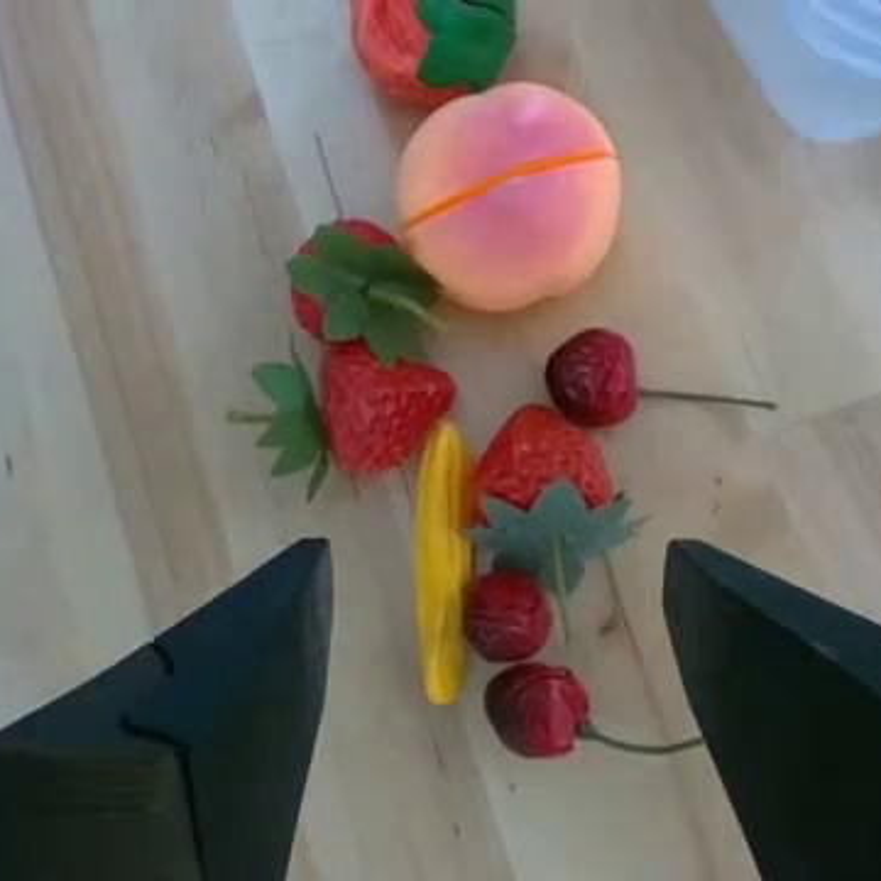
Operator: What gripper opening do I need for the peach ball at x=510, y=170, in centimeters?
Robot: Roughly 5 centimeters.
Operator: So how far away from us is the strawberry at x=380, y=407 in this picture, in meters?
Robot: I'd say 0.18 meters.
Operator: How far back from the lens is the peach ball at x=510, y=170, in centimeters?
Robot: That's 17 centimeters.
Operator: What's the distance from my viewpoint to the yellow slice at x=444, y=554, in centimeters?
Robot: That's 19 centimeters.
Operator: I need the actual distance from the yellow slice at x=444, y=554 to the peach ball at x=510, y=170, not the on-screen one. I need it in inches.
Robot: ~3 inches
